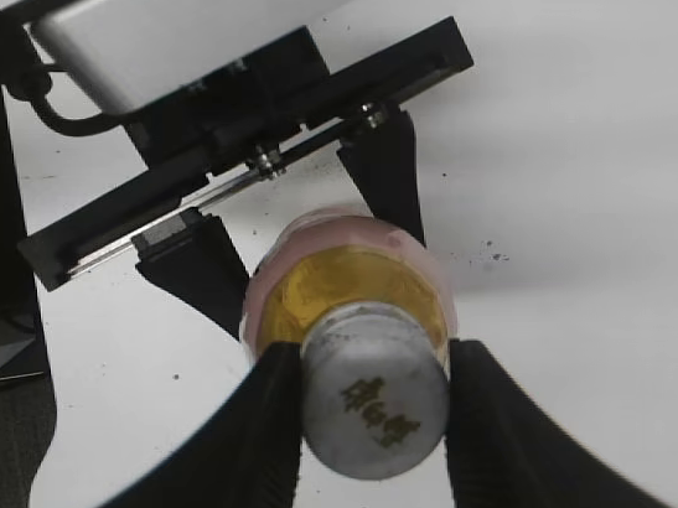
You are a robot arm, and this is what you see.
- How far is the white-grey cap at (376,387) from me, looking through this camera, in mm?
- That's 103 millimetres.
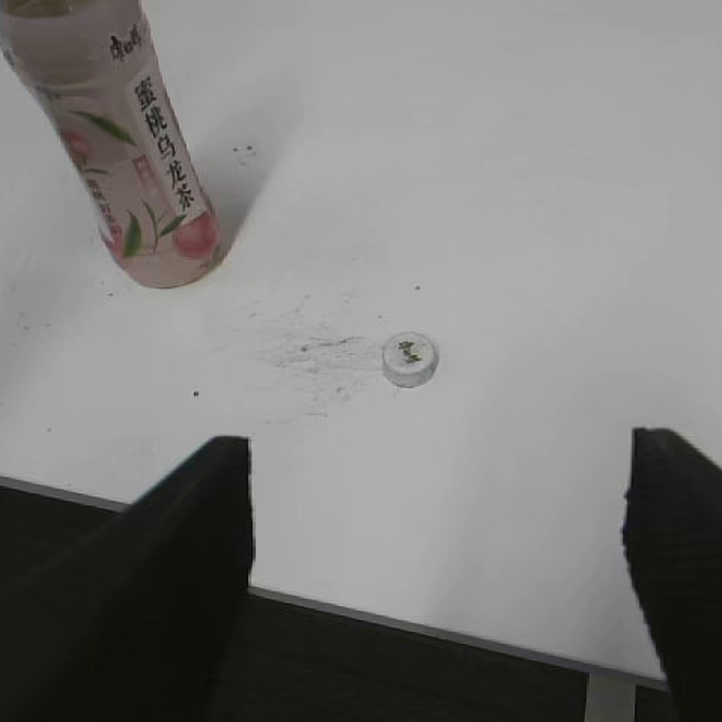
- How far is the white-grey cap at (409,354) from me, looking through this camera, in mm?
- That's 394 millimetres.
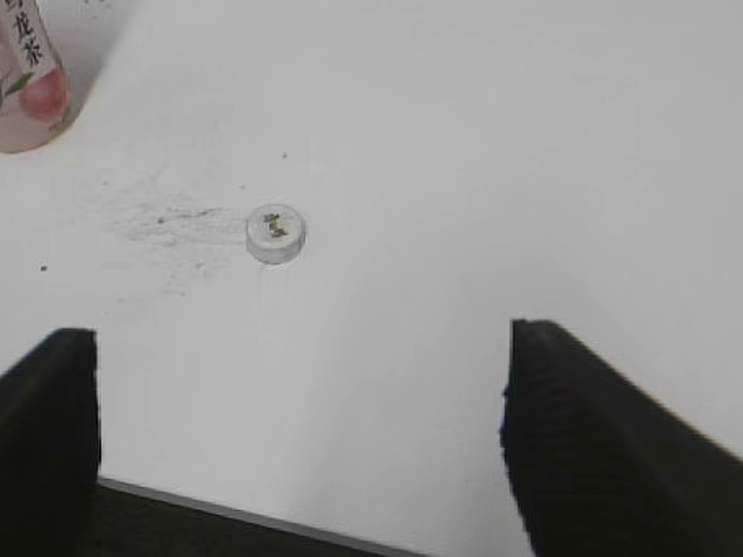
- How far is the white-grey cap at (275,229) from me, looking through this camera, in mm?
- That's 392 millimetres.
